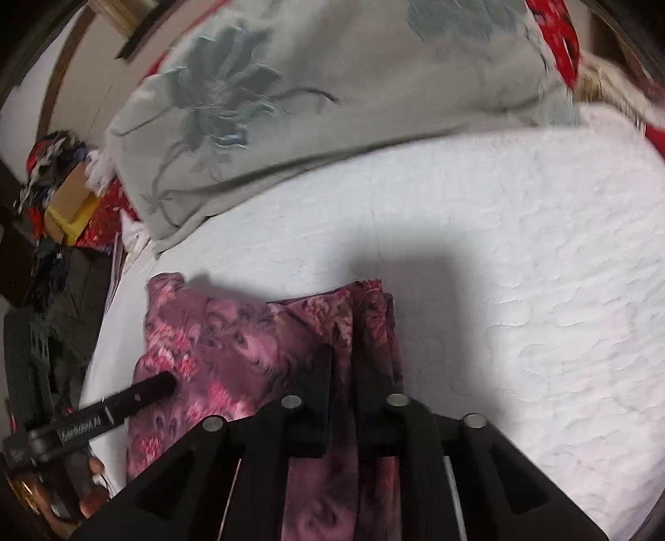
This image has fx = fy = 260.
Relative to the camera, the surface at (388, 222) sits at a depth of 17.0 centimeters.
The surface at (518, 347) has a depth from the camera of 9.6 centimeters.
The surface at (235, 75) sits 16.3 centimeters from the camera.
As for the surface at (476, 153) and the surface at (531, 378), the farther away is the surface at (476, 153).
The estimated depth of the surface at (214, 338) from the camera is 13.3 centimeters.
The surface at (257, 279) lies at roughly 20.3 centimeters from the camera.
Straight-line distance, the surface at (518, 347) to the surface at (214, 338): 16.2 centimeters.
